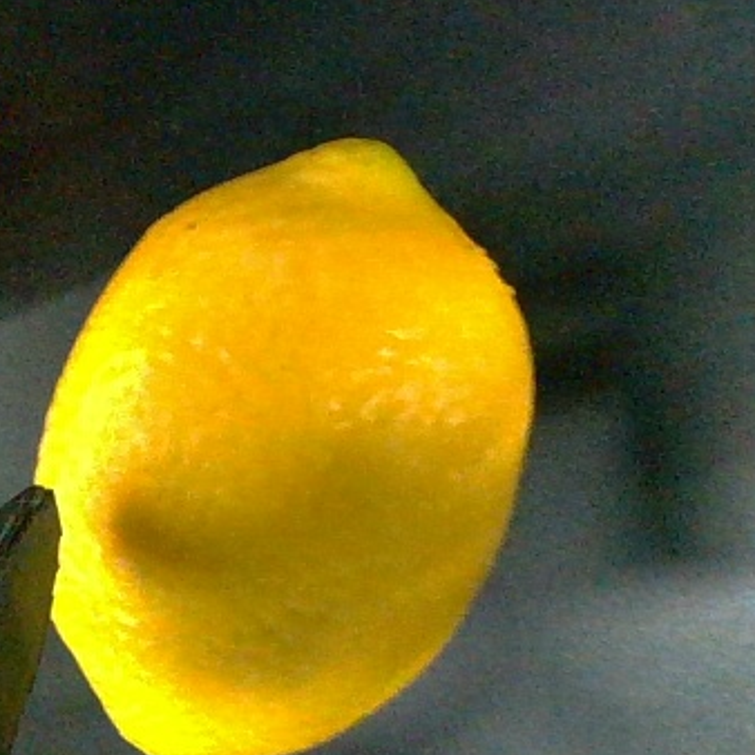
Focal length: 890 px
Q1. right shift needed to reach the lemon near (289,423)? Return a boolean.
A1. false

